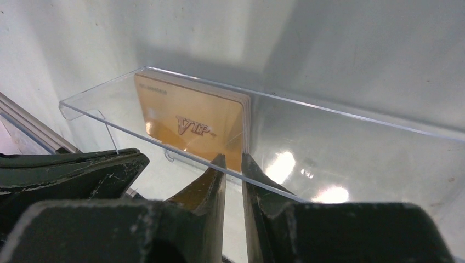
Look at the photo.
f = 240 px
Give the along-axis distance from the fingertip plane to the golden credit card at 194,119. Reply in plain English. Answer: The forward distance from the fingertips along the approach axis to the golden credit card at 194,119 is 0.02m.
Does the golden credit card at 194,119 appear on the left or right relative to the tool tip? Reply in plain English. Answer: Relative to my fingers, the golden credit card at 194,119 is on my left.
